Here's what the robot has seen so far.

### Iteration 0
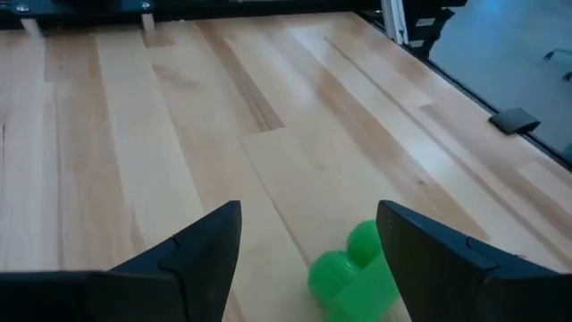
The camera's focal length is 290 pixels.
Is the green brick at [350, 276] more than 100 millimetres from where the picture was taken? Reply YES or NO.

YES.


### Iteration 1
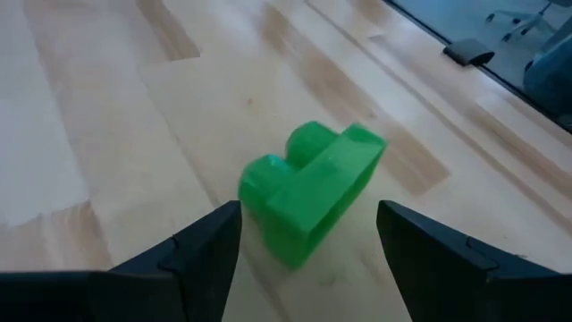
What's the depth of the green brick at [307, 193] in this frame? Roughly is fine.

105 millimetres.

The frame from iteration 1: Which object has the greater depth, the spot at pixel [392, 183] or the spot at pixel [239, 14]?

The spot at pixel [239, 14].

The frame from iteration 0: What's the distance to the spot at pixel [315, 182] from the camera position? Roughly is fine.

214 millimetres.


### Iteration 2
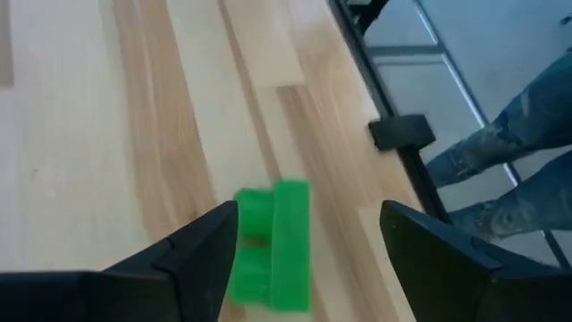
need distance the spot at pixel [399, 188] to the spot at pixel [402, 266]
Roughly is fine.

127 millimetres.

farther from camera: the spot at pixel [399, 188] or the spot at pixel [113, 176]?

The spot at pixel [399, 188].


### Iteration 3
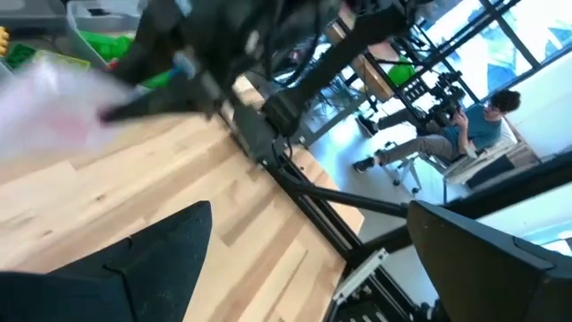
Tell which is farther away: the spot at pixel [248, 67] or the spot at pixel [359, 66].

The spot at pixel [359, 66].

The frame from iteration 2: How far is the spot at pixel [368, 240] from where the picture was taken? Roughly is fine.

186 millimetres.

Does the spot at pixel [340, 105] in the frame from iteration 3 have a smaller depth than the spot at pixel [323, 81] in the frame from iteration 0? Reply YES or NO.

NO.


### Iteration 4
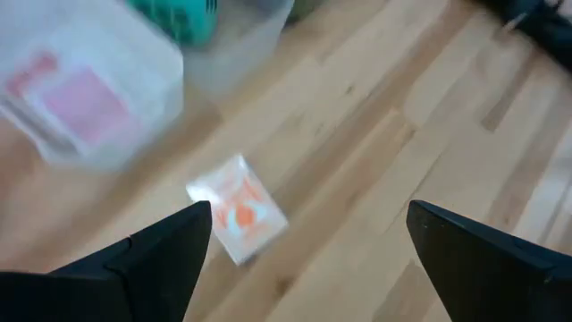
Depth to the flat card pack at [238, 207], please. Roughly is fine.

290 millimetres.

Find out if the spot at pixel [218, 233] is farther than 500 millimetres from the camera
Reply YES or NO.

NO.

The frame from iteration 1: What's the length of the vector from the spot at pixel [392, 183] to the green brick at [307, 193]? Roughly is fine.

74 millimetres.

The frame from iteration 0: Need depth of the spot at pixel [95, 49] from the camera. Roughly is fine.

283 millimetres.


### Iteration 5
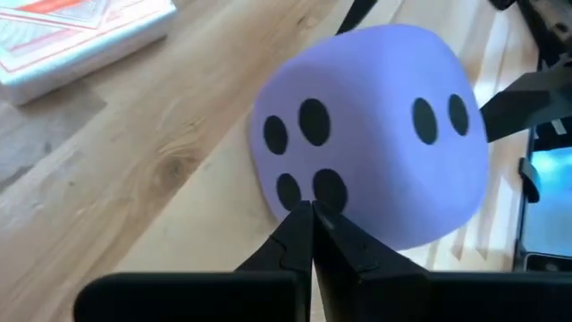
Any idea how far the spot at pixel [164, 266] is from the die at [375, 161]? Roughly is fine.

93 millimetres.

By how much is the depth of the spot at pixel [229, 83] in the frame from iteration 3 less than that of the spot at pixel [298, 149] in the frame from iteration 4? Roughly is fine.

115 millimetres.

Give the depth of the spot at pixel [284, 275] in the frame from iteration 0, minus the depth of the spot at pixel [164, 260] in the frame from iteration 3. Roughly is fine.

92 millimetres.

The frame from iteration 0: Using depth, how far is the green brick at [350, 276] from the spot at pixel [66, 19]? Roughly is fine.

358 millimetres.

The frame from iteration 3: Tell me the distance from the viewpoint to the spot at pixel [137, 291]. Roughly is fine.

62 millimetres.

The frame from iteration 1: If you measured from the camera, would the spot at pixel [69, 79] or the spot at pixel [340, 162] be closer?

The spot at pixel [340, 162].

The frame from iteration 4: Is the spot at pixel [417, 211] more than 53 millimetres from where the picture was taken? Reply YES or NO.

YES.

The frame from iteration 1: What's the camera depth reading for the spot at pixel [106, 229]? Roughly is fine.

113 millimetres.

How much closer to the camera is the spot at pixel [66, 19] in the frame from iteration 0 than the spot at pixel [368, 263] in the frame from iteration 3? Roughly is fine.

333 millimetres.

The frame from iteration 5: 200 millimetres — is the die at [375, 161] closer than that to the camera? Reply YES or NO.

YES.

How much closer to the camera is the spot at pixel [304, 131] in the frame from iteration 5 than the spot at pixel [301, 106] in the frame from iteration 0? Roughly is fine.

162 millimetres.

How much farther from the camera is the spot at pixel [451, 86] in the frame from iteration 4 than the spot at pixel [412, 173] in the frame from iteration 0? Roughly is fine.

184 millimetres.

